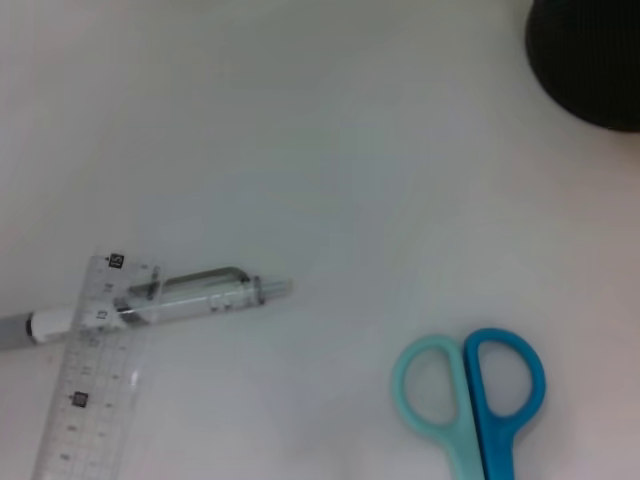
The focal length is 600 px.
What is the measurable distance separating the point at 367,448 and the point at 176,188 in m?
0.123

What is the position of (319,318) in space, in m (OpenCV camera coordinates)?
(-0.003, 0.029, 0.225)

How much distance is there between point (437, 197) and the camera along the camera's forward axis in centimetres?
23.5

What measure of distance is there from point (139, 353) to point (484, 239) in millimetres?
135

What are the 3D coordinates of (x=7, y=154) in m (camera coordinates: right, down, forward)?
(-0.130, -0.036, 0.249)

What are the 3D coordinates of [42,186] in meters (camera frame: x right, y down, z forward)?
(-0.114, -0.022, 0.245)

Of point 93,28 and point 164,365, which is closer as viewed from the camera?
point 164,365

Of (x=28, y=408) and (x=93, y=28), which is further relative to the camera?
(x=93, y=28)

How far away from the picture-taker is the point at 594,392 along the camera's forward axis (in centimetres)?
21.3

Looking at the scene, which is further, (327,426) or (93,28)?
(93,28)

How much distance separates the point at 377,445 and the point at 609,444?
79mm

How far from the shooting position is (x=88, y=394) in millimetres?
219

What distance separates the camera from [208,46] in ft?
0.849

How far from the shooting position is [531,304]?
8.75 inches

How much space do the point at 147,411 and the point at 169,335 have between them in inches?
1.09

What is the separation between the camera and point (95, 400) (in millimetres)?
218

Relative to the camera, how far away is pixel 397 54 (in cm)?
25.3

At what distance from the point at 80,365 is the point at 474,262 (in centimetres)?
15.0

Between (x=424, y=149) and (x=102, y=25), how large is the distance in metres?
0.149

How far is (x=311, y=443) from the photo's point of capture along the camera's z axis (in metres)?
0.213

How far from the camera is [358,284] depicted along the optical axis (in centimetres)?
22.7
